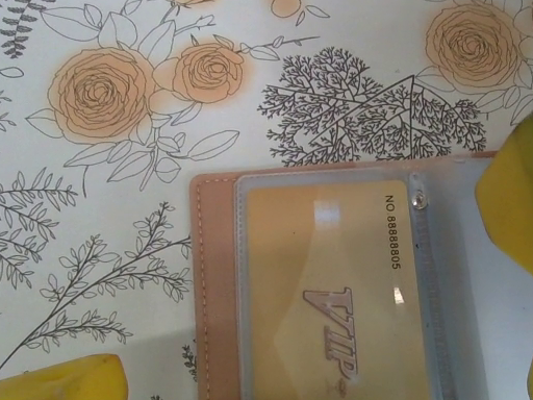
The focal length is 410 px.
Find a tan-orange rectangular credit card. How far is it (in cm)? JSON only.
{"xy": [339, 385], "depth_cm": 12.7}
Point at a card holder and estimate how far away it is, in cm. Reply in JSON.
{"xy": [370, 331], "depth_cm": 12.9}
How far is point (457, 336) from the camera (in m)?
0.134
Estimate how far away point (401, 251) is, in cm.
13.4
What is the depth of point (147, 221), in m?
0.144
